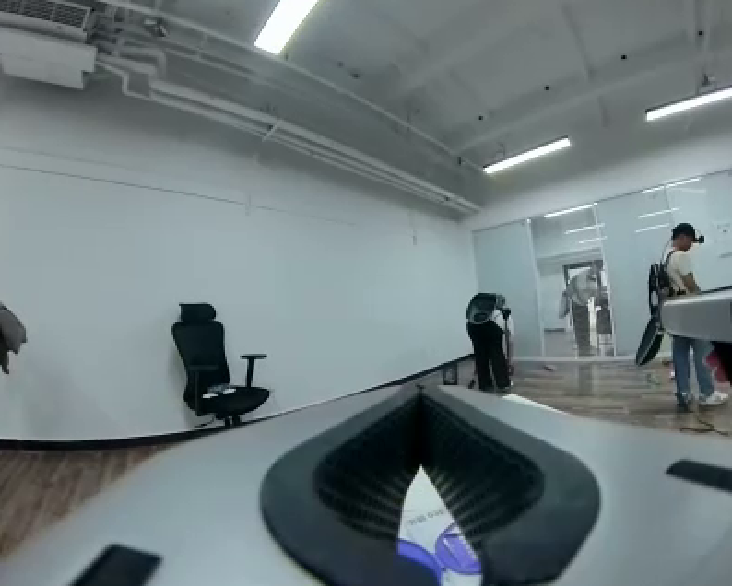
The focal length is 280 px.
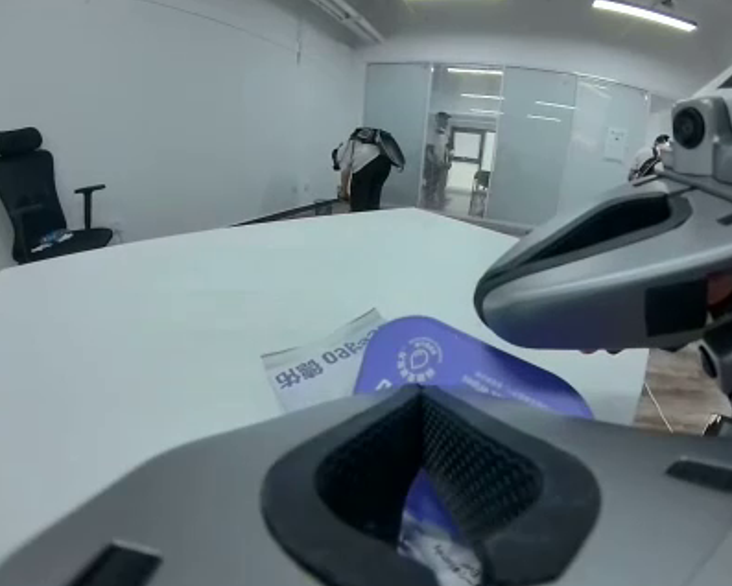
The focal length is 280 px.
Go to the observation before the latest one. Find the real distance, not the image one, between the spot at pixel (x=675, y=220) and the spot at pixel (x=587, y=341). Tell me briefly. They're about 2.17 m apart.
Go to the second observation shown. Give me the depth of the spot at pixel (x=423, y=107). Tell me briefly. 3.60 m, roughly.
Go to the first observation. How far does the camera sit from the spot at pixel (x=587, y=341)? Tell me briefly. 3.34 m from the camera.
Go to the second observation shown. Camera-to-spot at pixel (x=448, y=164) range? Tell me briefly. I'd say 3.84 m.
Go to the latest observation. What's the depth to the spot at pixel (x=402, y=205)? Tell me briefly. It's roughly 4.43 m from the lens.
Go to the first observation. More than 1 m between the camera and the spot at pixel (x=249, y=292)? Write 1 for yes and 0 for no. 1
